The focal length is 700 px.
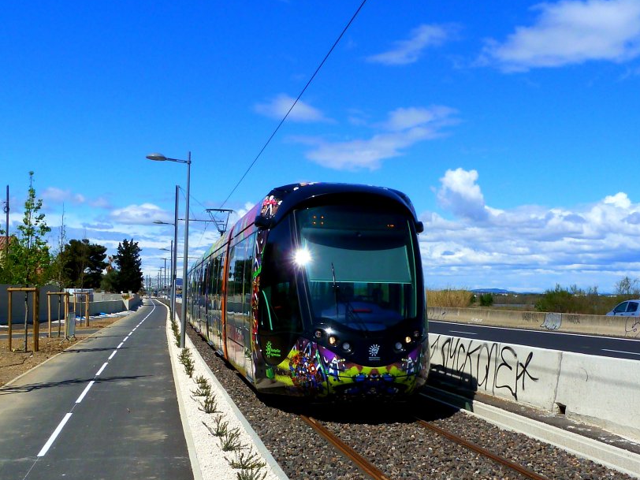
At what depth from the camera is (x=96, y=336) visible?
116 ft

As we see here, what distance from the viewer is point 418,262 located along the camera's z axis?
11.2 m

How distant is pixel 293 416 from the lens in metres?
11.9

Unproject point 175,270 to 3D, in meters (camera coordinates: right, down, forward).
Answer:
(-9.11, 1.95, 44.95)

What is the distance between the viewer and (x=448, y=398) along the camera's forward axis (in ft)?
43.2

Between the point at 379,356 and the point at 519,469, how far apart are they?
2885 millimetres

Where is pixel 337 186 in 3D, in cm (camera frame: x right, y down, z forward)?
(29, -87, 1152)

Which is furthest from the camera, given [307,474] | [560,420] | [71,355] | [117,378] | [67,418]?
[71,355]

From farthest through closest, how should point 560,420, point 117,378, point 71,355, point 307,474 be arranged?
1. point 71,355
2. point 117,378
3. point 560,420
4. point 307,474

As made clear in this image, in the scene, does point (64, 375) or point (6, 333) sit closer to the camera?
point (64, 375)

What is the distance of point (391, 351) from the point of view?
10.3 meters

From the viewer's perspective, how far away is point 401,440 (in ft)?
32.2

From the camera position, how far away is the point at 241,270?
13.9 metres

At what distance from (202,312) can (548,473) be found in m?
20.4

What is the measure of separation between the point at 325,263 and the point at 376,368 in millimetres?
1788

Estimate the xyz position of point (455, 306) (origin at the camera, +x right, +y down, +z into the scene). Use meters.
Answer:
(11.17, 5.48, 57.67)

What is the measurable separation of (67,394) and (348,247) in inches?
308

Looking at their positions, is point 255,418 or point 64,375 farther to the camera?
point 64,375

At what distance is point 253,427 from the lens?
1106cm

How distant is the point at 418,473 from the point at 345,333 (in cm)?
266

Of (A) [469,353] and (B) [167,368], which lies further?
(B) [167,368]

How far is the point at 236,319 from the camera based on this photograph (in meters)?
14.3

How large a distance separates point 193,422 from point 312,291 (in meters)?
2.93
